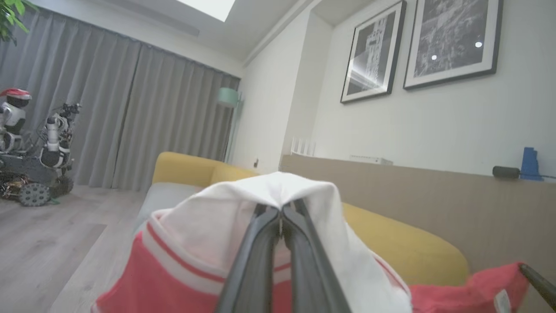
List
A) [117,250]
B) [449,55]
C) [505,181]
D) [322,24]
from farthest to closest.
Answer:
[322,24], [117,250], [449,55], [505,181]

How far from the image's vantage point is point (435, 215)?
0.736 m

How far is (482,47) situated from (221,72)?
321.5cm

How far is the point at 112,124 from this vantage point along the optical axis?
9.060 ft

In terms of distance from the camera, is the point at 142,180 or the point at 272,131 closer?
the point at 272,131

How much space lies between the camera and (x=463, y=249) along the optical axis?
25.47 inches

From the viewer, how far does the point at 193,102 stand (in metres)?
3.212

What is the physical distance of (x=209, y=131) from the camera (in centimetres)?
334.6

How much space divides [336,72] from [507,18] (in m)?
1.091

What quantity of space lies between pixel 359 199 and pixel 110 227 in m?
1.908

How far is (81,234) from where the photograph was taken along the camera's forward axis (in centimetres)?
145.9

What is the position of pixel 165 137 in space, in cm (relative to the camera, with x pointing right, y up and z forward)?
(-162.3, 41.2, 307.1)

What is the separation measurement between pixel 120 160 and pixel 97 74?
1129mm

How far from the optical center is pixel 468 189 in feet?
2.182

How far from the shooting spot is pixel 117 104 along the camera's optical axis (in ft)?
9.098

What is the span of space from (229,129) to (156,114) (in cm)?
106.0

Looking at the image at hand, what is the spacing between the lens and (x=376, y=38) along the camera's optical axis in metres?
1.431

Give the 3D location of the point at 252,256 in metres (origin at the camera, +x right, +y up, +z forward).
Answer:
(-0.008, -0.028, 0.065)

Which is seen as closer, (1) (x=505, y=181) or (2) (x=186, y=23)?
(1) (x=505, y=181)

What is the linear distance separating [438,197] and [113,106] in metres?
3.520

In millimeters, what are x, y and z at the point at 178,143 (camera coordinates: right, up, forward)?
(-1471, 332, 3159)

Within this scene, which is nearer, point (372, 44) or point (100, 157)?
point (372, 44)

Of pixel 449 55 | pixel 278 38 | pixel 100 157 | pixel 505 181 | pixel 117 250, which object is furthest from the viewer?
pixel 100 157
